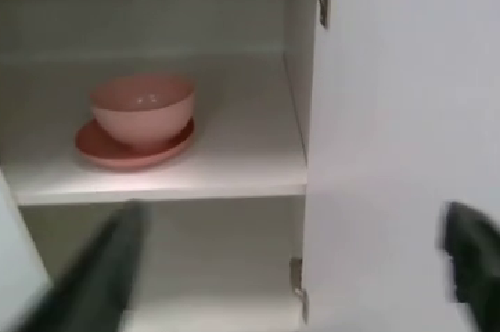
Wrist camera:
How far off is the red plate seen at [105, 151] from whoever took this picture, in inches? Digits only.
23.3

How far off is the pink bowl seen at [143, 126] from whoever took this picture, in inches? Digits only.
22.5

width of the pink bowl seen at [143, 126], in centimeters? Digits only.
12.2

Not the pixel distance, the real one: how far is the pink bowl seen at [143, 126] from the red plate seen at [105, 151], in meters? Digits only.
0.065

